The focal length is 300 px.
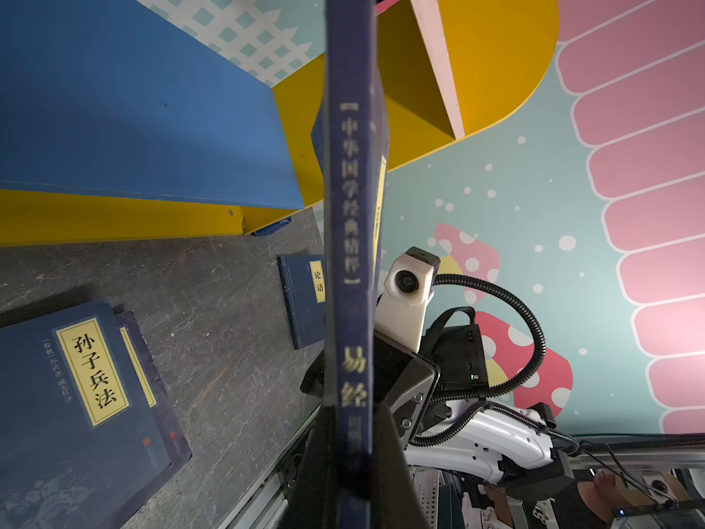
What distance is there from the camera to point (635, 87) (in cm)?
55.0

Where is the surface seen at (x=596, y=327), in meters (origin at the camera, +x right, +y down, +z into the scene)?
(0.513, 0.123, 0.624)

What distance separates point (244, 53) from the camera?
66.6cm

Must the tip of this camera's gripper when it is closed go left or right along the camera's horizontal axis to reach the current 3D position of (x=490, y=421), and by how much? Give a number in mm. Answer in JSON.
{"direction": "right", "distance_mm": 194}

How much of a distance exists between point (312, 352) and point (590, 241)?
620 mm

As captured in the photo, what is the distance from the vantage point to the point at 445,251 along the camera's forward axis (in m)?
0.728

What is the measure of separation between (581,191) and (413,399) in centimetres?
62.4

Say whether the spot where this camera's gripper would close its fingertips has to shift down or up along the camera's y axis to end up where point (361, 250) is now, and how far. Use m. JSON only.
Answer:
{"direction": "up", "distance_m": 0.051}

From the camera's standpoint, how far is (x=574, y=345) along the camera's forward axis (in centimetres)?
64.4

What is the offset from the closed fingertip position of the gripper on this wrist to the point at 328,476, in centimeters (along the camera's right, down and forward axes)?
(-0.5, -0.3, -2.9)

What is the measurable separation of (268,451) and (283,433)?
0.042m

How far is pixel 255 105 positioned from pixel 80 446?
16.87 inches

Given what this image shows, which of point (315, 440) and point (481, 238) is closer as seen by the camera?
point (315, 440)

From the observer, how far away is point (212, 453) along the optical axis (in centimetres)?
40.1

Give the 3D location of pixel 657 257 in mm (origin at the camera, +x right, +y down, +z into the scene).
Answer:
(588, -12, 570)

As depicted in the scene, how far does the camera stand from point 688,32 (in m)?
0.513

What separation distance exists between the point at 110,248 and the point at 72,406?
0.165 metres

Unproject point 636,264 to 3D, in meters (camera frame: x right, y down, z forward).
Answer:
(0.561, 0.000, 0.583)

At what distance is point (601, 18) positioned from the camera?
1.826 feet

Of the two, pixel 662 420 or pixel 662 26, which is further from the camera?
pixel 662 420

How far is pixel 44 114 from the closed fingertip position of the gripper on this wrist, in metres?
0.286

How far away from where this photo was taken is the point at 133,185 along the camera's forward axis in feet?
0.822

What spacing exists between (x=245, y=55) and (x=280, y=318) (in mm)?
570

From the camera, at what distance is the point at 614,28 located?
1.809 ft

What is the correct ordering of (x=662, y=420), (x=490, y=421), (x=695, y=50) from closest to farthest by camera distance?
(x=490, y=421) < (x=695, y=50) < (x=662, y=420)

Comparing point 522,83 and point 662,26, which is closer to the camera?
point 522,83

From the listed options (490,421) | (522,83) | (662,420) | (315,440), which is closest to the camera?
(315,440)
